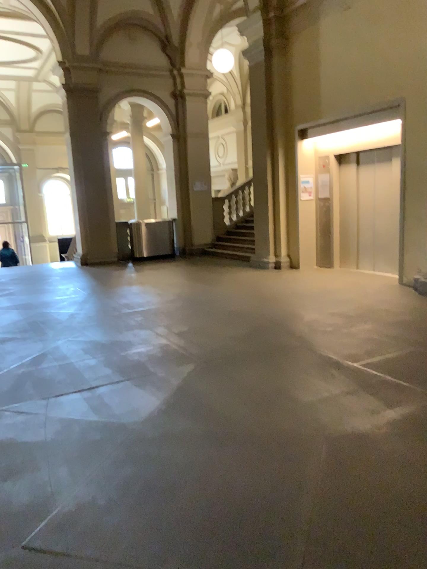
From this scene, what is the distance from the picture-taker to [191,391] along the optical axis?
3506 millimetres

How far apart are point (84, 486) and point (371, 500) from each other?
1.38m

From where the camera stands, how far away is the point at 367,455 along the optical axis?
2521mm

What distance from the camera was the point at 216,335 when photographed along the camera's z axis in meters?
4.91

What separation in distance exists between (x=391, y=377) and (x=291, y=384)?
2.49 ft

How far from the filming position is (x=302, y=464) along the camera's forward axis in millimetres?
2471

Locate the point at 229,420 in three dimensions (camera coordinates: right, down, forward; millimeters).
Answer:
(94, 876, 3020)

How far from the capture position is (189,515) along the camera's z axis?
6.90 ft

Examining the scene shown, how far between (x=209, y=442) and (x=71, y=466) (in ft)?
2.52

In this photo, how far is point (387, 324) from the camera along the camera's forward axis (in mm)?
4965

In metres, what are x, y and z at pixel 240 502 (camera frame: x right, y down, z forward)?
(0.12, 1.01, 2.18)

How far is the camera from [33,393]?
3.61 meters

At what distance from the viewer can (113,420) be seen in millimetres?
3096

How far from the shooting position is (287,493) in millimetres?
2232

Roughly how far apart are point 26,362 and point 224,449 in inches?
95.7

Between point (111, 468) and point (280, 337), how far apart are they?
2.55 m

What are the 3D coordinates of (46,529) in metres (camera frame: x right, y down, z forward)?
(-0.73, 1.08, 2.07)
